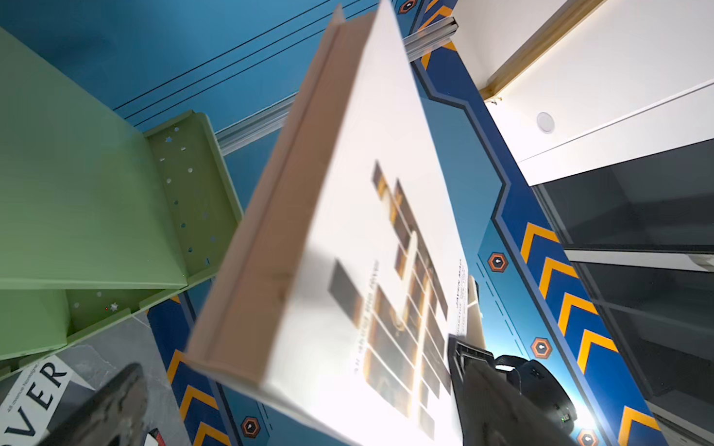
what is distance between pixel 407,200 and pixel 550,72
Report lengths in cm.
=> 231.0 centimeters
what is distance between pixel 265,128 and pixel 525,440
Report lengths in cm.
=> 79.8 centimeters
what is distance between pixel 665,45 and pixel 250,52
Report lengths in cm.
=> 176.9 centimeters
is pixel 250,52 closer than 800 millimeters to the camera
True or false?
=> true
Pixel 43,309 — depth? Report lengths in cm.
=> 32.1 centimeters
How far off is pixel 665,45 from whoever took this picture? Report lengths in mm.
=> 1498 millimeters
